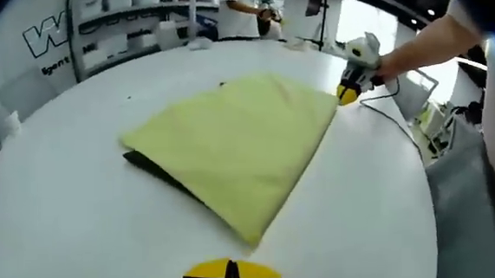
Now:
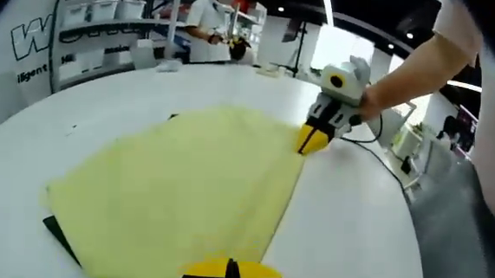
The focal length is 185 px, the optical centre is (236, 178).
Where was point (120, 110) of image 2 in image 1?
[169, 82]
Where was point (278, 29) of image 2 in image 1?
[300, 2]
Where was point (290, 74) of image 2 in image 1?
[316, 47]
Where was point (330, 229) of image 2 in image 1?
[357, 168]
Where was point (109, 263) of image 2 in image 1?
[194, 183]
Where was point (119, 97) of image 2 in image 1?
[162, 73]
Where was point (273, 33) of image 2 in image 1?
[295, 7]
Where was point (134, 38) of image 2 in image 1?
[156, 21]
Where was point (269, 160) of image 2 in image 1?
[307, 117]
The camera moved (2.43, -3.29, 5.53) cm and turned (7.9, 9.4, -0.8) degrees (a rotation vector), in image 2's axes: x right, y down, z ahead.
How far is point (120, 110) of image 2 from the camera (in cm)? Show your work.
Same point in image 1: (169, 82)
Lens distortion: too large to triangulate
Depth ≈ 30.0 cm
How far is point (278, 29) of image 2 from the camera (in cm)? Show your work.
Same point in image 1: (300, 2)
Lens distortion: too large to triangulate
Depth ≈ 378.2 cm
